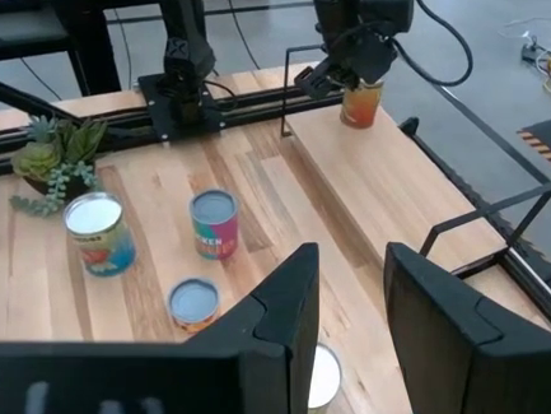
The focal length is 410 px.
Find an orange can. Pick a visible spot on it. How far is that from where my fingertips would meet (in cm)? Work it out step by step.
Where the fingertips would meet: at (357, 259), depth ~ 10.9 cm
Orange can: at (360, 102), depth ~ 74.6 cm
Ahead = object depth - fingertip depth = 74.6 - 10.9 = 63.7 cm
Right of the fingertips ~ 6.8 cm
Down from the fingertips ~ -17.5 cm
Total distance = sqrt(ahead**2 + right**2 + down**2) = sqrt(63.7**2 + 6.8**2 + (-17.5)**2) = 66.4 cm
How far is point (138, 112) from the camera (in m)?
0.797
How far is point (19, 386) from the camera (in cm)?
3.3
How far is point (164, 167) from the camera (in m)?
0.725
